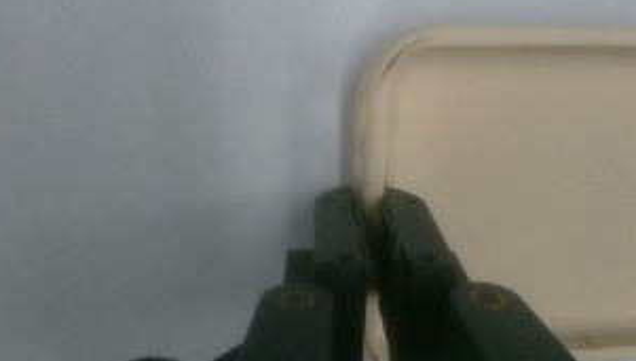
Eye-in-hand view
Ranking the spot at pixel (197,28) and the spot at pixel (425,286) by depth, the farther comes out as the spot at pixel (197,28).
Seen from the camera, the spot at pixel (320,62) lies at a depth of 0.100 metres.
The estimated depth of the cream phone case at pixel (573,182) from the camera is 0.097 metres.
The estimated depth of the spot at pixel (440,313) from the camera is 0.071 metres.
The Euclidean distance from the spot at pixel (552,77) to the cream phone case at pixel (573,182) measures 0.023 metres.
The estimated depth of the spot at pixel (318,150) from the camera is 0.105 metres.
A straight line from the spot at pixel (318,150) to the spot at pixel (197,28) would be 0.036 metres long.
